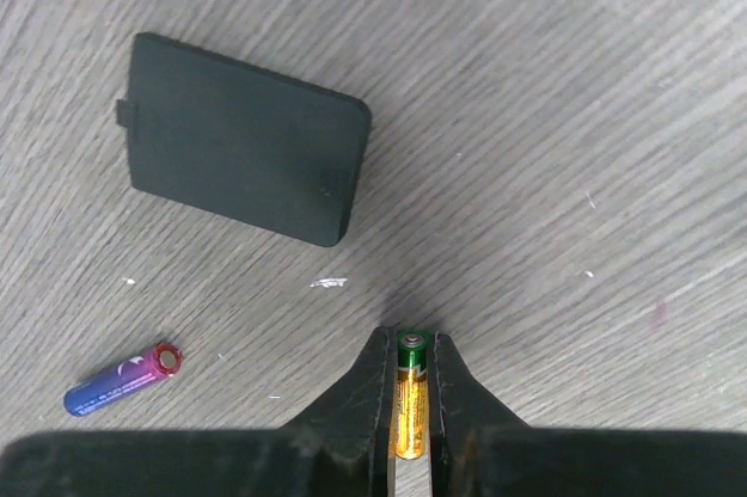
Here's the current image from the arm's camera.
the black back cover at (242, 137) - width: 4 cm
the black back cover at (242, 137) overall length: 6 cm
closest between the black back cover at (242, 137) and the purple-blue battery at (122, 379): the black back cover
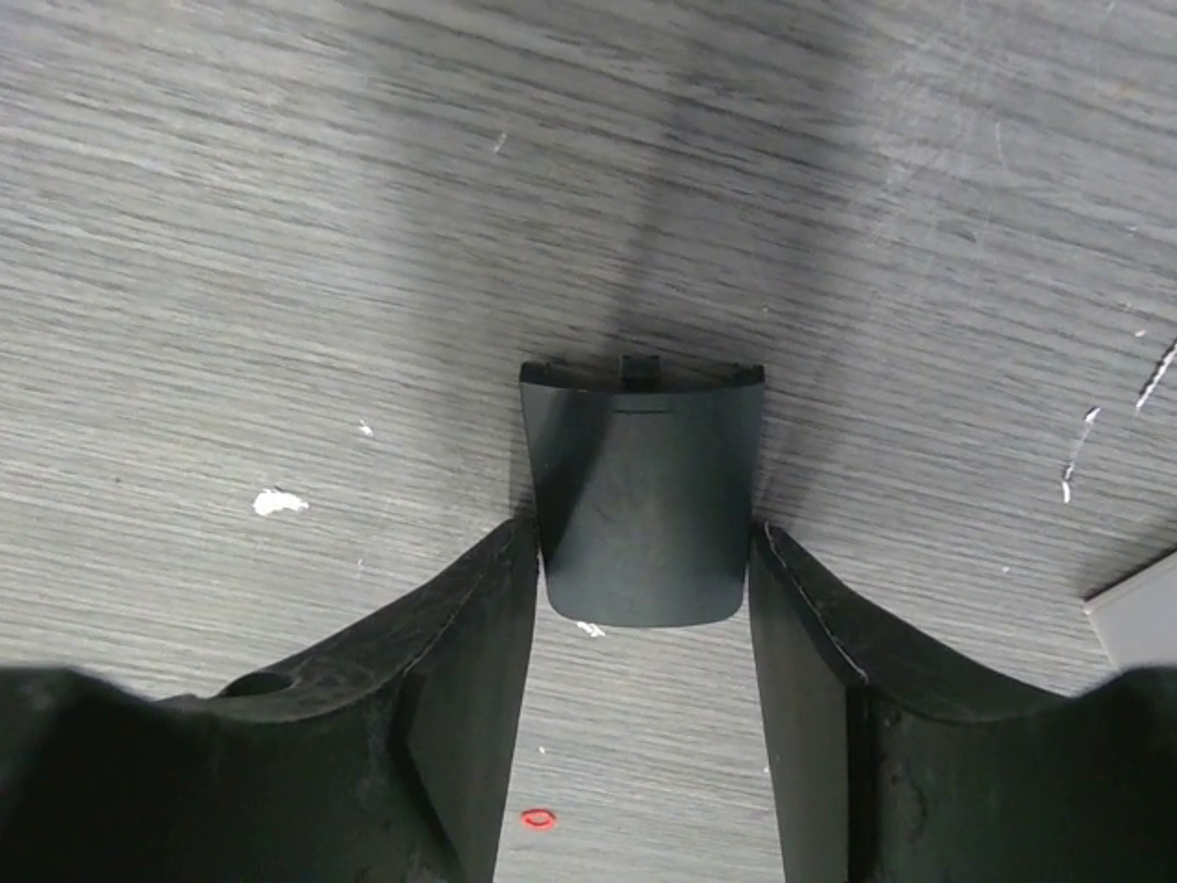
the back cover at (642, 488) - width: 4 cm
